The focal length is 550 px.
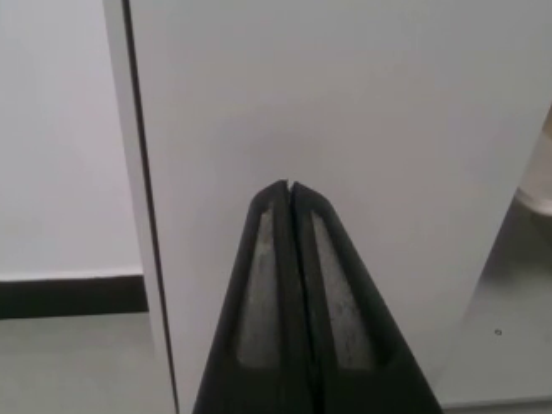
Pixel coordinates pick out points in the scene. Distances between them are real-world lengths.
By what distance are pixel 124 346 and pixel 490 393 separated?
0.44 m

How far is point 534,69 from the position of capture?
0.30m

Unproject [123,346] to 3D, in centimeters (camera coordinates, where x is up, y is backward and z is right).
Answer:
(-18.5, -71.6, -20.3)

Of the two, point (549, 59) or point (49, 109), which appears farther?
point (49, 109)

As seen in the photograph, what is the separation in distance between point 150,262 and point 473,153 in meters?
0.20

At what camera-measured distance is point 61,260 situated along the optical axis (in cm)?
69.2

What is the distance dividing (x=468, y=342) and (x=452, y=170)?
0.32 metres

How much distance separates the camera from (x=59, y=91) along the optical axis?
0.55 meters

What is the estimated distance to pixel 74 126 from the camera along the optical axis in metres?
0.58

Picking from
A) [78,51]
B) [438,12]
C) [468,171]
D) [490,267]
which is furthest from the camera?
[490,267]

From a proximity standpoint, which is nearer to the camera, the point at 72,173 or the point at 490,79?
the point at 490,79

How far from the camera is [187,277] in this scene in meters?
0.35

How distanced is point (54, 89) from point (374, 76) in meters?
0.39

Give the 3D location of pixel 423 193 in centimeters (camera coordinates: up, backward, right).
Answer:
(0.8, -34.4, 8.9)

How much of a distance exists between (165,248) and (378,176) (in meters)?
0.13

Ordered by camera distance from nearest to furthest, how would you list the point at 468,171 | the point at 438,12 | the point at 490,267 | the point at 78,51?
the point at 438,12, the point at 468,171, the point at 78,51, the point at 490,267

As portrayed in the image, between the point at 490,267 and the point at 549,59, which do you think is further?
the point at 490,267

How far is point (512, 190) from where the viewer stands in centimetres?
35.5

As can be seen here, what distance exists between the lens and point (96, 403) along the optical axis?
65.3 cm

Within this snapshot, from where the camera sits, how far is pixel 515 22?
28.2 centimetres

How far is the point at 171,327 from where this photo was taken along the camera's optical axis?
0.38 metres

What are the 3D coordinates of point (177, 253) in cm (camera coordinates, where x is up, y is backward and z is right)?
(-2.9, -33.6, -6.1)

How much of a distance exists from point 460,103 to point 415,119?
0.03 m
